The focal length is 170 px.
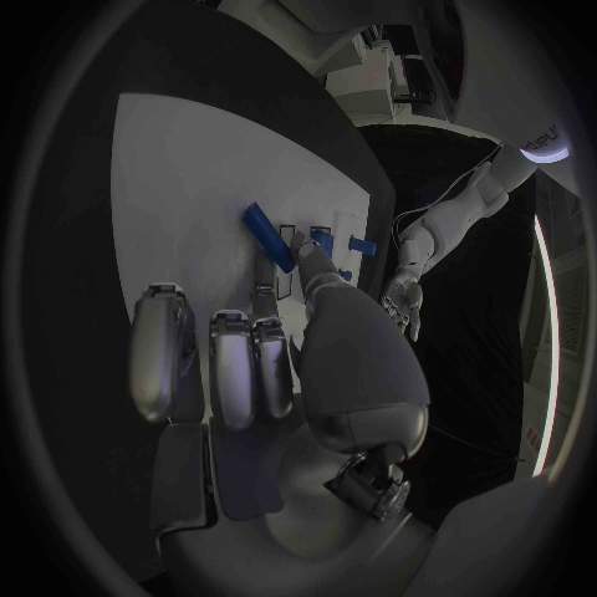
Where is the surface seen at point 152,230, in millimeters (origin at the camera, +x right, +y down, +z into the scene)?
(-86, -33, 77)

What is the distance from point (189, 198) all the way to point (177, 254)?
0.031m

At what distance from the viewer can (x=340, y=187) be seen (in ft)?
0.731

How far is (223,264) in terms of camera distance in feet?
0.399

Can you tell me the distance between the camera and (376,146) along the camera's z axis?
1.037 meters

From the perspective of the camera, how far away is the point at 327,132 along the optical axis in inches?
6.95

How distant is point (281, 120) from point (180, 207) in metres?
0.114

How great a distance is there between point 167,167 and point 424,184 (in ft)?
4.638

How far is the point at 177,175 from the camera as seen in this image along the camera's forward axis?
0.260 ft

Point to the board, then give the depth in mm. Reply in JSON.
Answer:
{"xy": [173, 187], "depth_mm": 80}

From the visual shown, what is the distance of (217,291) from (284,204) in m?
0.091

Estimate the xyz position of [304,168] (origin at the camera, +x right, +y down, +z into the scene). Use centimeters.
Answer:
(1.1, -11.3, 16.1)

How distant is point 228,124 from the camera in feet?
0.305

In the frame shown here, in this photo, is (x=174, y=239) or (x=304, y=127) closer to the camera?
(x=174, y=239)

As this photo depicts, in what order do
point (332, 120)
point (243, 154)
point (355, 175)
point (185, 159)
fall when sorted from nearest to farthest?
point (185, 159) < point (243, 154) < point (332, 120) < point (355, 175)

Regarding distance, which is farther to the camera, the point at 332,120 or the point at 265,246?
the point at 332,120

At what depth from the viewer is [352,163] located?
0.791ft

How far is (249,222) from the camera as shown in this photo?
0.117 metres

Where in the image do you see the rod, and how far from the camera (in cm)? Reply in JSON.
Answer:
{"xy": [268, 231], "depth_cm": 12.4}
